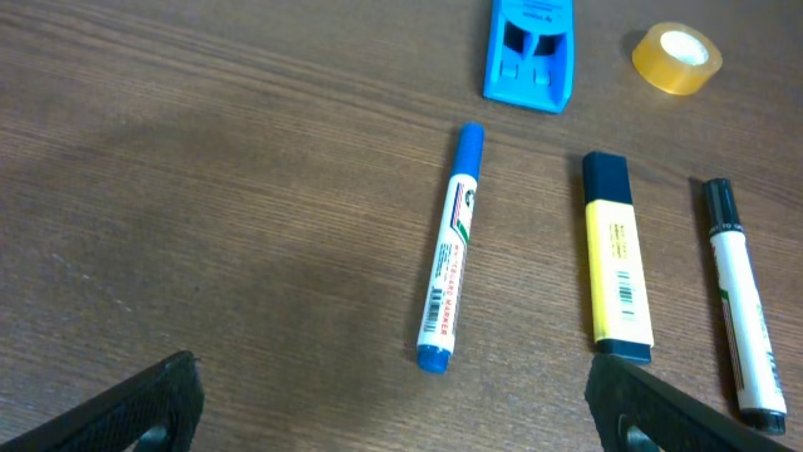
If something struck the blue case seen at column 531, row 45 on its left as seen in the photo, would the blue case seen at column 531, row 45 move toward the edge or the middle of the frame?
the edge

Swinging the camera to the left, is the tape roll lost from view later or earlier than the middle of the current shot?
earlier

